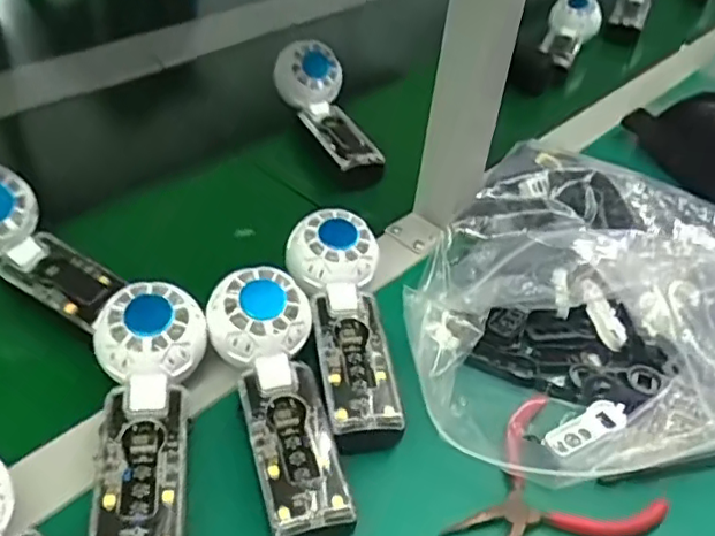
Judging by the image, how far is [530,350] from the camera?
0.485m

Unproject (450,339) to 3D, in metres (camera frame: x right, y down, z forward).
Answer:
(0.064, 0.049, 0.487)

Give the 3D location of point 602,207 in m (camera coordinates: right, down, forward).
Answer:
(0.198, -0.049, 0.572)

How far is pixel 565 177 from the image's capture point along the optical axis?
0.581 meters

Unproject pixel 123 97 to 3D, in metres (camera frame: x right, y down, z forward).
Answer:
(-0.526, -0.385, 1.592)

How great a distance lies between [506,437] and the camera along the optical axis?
0.413 metres

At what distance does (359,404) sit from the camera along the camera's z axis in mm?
410

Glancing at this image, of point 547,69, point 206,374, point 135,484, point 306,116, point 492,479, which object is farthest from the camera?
point 547,69

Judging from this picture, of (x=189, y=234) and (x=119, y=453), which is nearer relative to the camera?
(x=119, y=453)

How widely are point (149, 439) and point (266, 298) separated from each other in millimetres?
105

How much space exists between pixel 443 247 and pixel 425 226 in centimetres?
4.2

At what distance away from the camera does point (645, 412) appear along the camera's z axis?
1.424 ft

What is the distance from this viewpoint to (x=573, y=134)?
2.826 feet

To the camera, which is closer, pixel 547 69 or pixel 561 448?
pixel 561 448

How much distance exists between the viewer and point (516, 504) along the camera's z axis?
0.388m

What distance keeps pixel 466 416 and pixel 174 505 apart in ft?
0.593

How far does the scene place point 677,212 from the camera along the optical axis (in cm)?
57.7

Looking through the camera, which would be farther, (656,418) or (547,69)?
(547,69)

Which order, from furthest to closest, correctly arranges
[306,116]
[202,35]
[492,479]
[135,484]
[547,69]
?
[202,35]
[547,69]
[306,116]
[492,479]
[135,484]

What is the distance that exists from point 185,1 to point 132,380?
1086 millimetres

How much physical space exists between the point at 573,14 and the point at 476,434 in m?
0.668

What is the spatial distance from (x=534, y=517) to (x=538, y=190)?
0.970 feet

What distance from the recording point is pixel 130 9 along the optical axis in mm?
1285
